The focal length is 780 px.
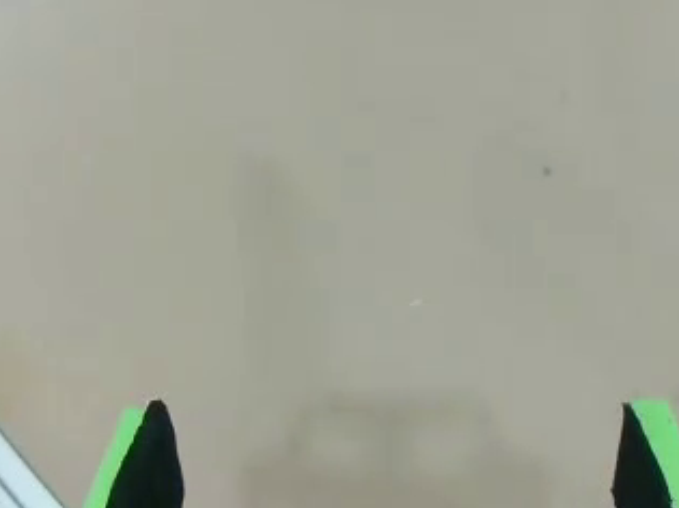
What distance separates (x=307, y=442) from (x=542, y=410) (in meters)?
0.13

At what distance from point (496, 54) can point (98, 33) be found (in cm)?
26.7

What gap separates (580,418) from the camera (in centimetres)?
42.5

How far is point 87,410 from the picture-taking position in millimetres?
442

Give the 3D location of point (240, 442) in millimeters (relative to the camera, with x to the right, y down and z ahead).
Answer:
(-57, 107, 434)

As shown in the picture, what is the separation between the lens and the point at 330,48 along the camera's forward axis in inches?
19.12

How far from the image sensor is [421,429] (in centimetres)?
42.9

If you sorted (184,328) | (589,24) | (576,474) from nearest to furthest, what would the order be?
(576,474)
(184,328)
(589,24)

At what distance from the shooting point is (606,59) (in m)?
0.47

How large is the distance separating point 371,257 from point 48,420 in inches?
8.60

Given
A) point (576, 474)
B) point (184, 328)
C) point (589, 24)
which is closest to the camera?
point (576, 474)

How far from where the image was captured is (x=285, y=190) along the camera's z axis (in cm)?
46.5

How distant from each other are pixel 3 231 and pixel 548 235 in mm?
340

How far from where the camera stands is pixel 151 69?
0.49 m

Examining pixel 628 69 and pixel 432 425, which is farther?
pixel 628 69

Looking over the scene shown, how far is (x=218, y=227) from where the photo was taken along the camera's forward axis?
463 mm

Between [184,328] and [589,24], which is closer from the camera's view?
[184,328]

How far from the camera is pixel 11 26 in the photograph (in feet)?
1.66

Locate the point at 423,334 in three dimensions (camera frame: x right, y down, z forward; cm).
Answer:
(4.7, 4.6, 44.1)

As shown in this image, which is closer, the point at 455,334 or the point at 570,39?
the point at 455,334

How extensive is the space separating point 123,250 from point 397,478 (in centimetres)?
21.0

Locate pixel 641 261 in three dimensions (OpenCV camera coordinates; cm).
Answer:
(18.0, 0.6, 44.3)

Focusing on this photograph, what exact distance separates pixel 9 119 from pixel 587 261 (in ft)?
1.25
